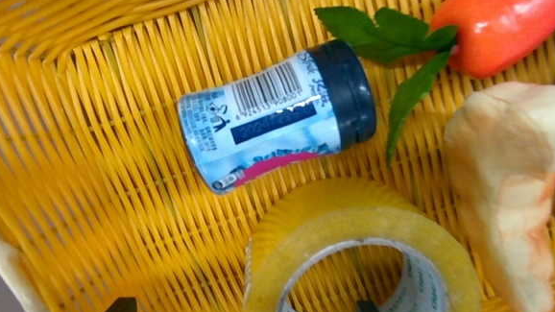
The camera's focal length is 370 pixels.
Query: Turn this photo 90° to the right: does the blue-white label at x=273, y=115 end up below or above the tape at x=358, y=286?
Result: above
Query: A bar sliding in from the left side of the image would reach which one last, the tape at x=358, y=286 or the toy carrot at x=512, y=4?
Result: the toy carrot
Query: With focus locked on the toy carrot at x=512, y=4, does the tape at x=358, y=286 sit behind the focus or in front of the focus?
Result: behind the focus
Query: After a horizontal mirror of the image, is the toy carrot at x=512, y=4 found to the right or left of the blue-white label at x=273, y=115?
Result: left
